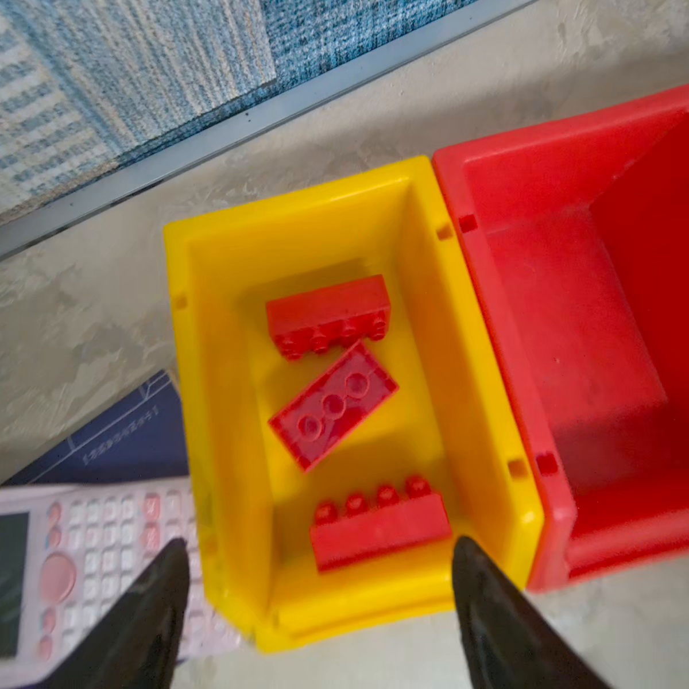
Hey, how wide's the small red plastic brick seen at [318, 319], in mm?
30 mm

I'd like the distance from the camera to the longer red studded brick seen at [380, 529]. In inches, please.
6.9 in

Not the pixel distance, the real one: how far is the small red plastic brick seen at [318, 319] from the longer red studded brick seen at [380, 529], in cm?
9.7 cm

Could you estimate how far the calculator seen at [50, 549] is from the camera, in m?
0.195 m

